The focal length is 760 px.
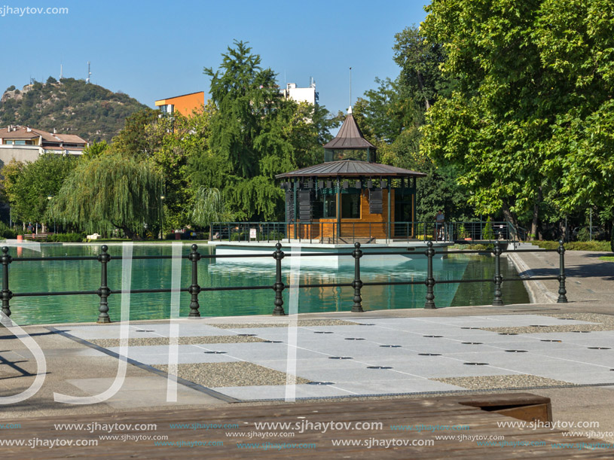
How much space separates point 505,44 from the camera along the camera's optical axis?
856 inches

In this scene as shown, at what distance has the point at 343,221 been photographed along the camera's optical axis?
45636 millimetres

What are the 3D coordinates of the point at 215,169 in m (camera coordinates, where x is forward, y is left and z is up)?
(65.34, 7.85, 5.25)

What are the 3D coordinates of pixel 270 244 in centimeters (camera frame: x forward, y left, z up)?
(4262, 207, -80)

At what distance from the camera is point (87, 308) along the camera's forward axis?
795 inches

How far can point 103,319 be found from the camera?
1276 cm

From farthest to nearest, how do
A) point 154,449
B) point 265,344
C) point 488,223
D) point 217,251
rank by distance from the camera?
point 488,223 > point 217,251 > point 265,344 > point 154,449

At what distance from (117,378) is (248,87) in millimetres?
61256

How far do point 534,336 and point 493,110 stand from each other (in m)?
13.9

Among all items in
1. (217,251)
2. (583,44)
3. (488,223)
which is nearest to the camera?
(583,44)

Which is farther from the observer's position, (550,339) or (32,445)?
(550,339)

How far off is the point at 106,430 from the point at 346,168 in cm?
4088

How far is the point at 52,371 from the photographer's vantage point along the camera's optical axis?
311 inches

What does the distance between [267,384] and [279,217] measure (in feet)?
196

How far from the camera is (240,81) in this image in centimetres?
6728

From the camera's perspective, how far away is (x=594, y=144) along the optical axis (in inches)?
745

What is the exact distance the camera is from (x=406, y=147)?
66669 millimetres

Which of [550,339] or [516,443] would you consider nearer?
[516,443]

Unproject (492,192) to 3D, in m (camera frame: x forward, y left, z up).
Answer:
(23.34, -5.69, 1.16)

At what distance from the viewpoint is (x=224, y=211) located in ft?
213

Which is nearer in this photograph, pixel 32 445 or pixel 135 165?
pixel 32 445

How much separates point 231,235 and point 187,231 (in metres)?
24.8

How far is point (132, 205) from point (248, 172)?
1204cm
